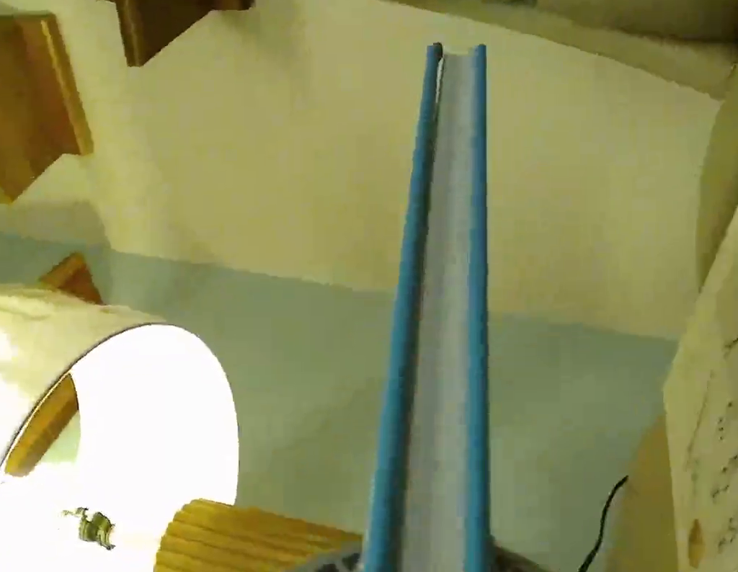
- depth at the surface at (524,191): 125.1 cm
- the surface at (663,506) depth value: 46.2 cm
- camera depth of the surface at (276,290): 157.8 cm
- depth to the surface at (122,532): 71.0 cm
- front-most of the surface at (678,444), the surface at (503,229): the surface at (678,444)
- viewer distance to the surface at (203,439): 88.8 cm
- line length the surface at (203,439) to the surface at (122,532): 19.4 cm
